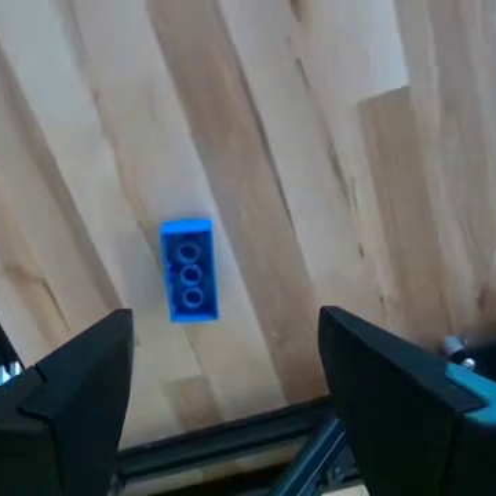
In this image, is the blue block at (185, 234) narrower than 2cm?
no
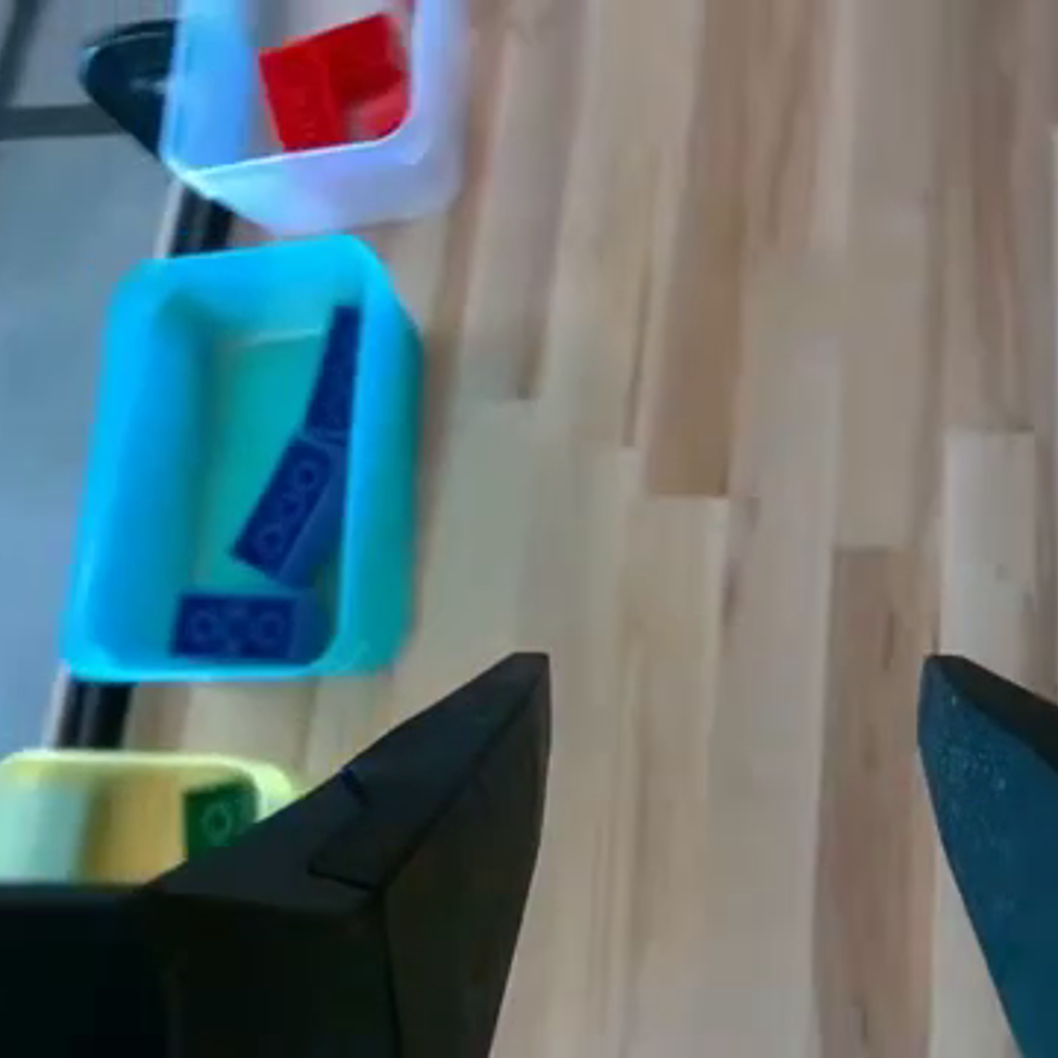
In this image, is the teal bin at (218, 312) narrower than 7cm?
no
